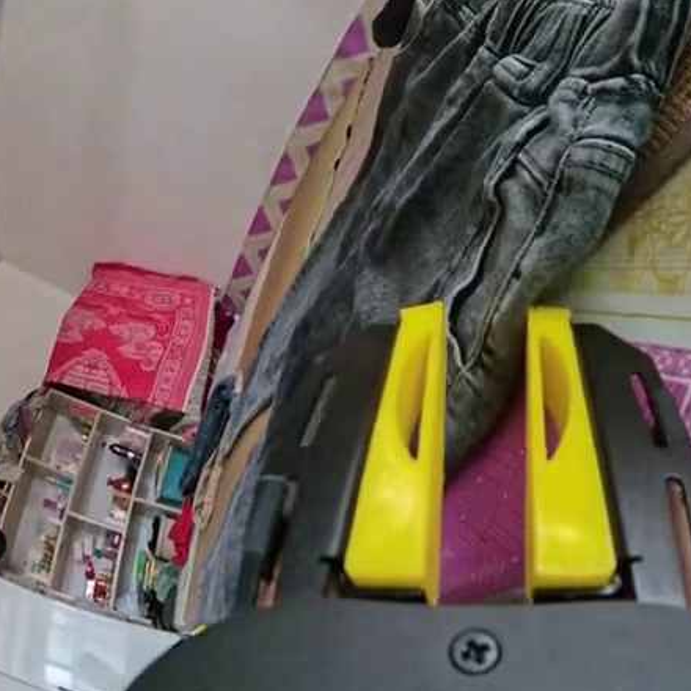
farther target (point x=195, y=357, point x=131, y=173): Point x=195, y=357
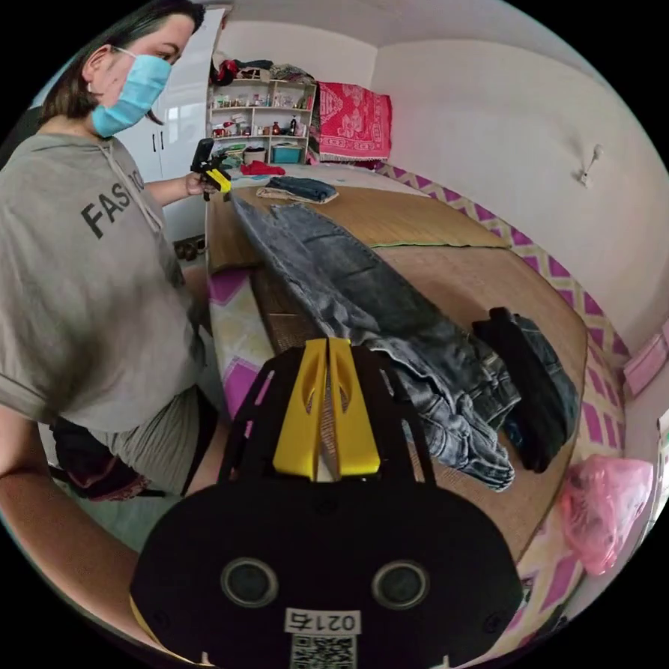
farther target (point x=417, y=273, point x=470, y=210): Point x=470, y=210
